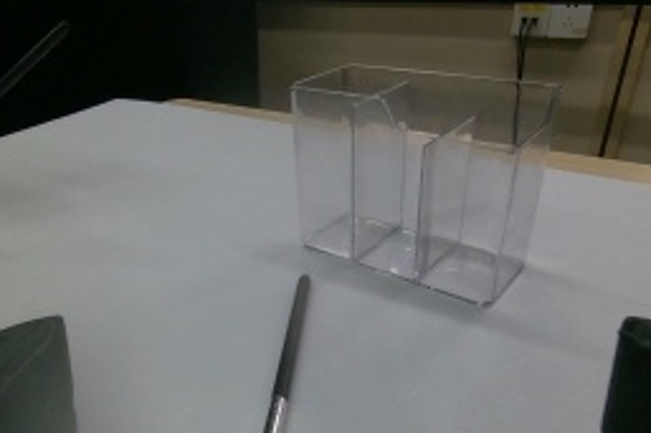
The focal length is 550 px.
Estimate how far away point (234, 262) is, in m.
0.345
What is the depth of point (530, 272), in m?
0.313
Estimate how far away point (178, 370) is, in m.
0.261
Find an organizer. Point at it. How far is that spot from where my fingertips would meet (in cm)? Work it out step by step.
Where the fingertips would meet: at (331, 329), depth ≈ 11.2 cm
Organizer: at (421, 140), depth ≈ 26.4 cm
Ahead = object depth − fingertip depth = 26.4 − 11.2 = 15.2 cm
Right of the fingertips ≈ 5.5 cm
Down from the fingertips ≈ -8.2 cm
Straight-line distance = √(ahead² + right² + down²) = √(15.2² + 5.5² + (-8.2)²) = 18.1 cm
